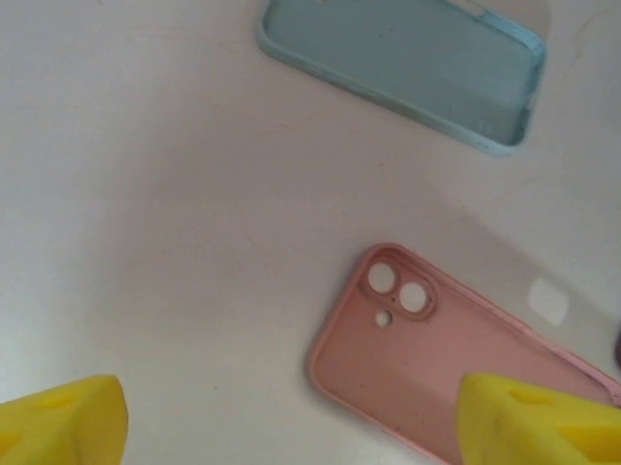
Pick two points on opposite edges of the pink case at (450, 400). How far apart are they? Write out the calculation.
Physical span ≈ 7.5 cm
Opposite edges: (419, 451), (506, 314)
Span in the image = √((506 − 419)² + (451 − 314)²) = 162 px
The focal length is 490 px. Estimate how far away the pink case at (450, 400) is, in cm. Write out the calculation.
Depth = focal length × physical span ÷ span in the image = 490 × 7.5 ÷ 162 = 22.7 cm
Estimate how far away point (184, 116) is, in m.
0.227
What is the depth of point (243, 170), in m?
0.227
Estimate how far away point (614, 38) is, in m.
0.284
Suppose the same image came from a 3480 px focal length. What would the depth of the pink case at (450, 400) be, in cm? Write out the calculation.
Depth = focal length × physical span ÷ span in the image = 3480 × 7.5 ÷ 162 = 161.1 cm
